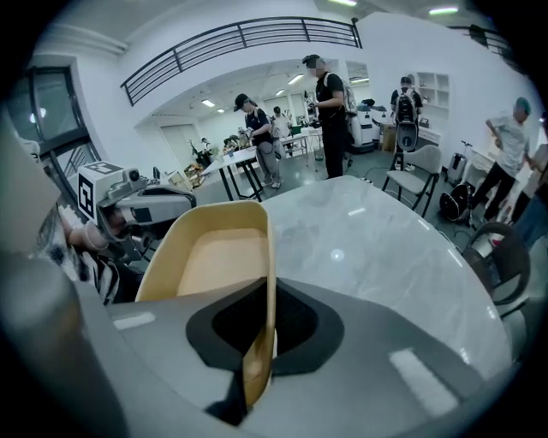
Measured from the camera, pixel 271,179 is 221 cm away.
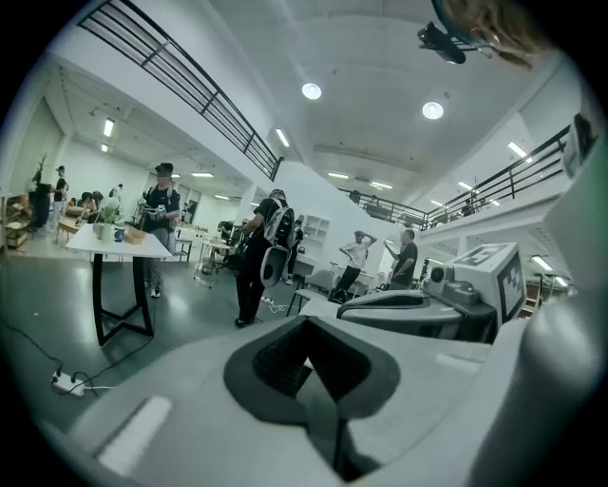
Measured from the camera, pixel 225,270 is 284 cm away.
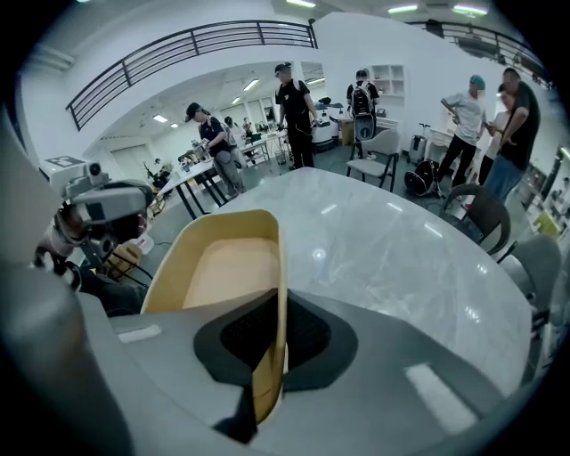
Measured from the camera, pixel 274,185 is 59 cm away.
